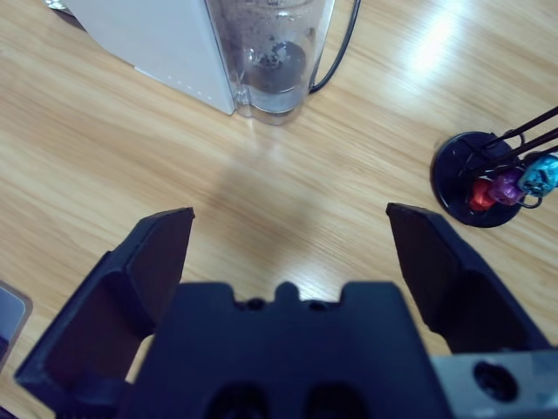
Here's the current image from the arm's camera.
From where the camera stands, is the surface at x=395, y=270 or the surface at x=74, y=353 closer?
Answer: The surface at x=74, y=353.
Estimate the distance from the camera to the surface at x=192, y=52.
Answer: 8.2in.
Tell me the distance from the viewpoint to the surface at x=200, y=92.
Answer: 10.6in.
how far away is the surface at x=234, y=191 from the camera in this shot
Answer: 11.0in.
camera to the surface at x=58, y=128 distance pls
Answer: 10.9in.
Find the depth of the surface at x=350, y=51.
Answer: 12.1in.
